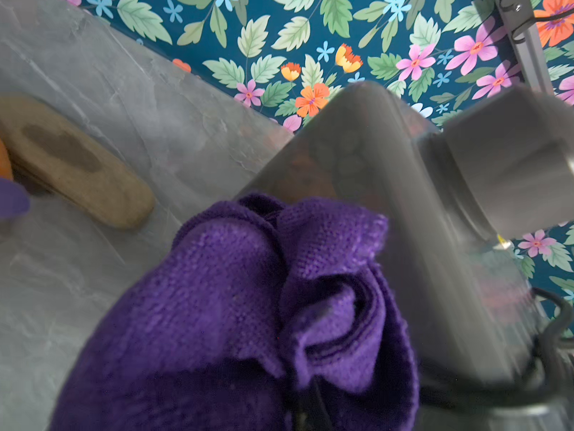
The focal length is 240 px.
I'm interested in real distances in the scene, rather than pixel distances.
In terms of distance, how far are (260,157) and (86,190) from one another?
28.8 cm

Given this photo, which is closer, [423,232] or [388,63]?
[423,232]

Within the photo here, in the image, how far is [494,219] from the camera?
0.131 m

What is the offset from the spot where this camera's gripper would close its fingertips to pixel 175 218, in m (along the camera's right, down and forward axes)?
(-0.146, -0.047, 0.221)

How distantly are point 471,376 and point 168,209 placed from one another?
323 millimetres

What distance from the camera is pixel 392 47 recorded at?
1.492 ft

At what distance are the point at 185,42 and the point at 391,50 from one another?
14.72 inches

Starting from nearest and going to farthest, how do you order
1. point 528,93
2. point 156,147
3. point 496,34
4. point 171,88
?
point 528,93 < point 156,147 < point 171,88 < point 496,34

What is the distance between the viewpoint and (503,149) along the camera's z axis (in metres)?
0.119

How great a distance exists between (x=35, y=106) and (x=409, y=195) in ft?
1.112

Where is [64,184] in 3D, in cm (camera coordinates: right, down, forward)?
(-21.2, -2.8, 22.9)

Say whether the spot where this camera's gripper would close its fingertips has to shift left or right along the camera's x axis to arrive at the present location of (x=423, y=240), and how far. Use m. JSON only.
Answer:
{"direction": "right", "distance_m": 0.058}

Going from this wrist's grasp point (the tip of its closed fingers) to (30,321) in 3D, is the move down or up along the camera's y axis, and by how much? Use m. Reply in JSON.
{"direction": "down", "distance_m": 0.033}

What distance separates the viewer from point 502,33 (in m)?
0.450

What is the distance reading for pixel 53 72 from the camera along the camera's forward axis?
0.289m

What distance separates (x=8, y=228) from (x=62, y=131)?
0.316ft

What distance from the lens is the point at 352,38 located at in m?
0.433

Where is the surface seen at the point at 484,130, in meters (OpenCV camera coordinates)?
(0.101, -0.041, 0.124)

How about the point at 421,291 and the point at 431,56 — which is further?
the point at 431,56

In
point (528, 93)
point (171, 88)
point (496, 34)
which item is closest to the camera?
point (528, 93)

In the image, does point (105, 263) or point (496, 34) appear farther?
point (496, 34)

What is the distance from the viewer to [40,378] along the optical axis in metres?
0.193

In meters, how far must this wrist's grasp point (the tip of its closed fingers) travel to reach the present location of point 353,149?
0.094

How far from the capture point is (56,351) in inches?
8.02

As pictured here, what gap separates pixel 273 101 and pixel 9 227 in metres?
0.448

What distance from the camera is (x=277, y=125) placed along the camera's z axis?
542 millimetres

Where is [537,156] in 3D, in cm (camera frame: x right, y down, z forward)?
(11.6, -2.6, 11.2)
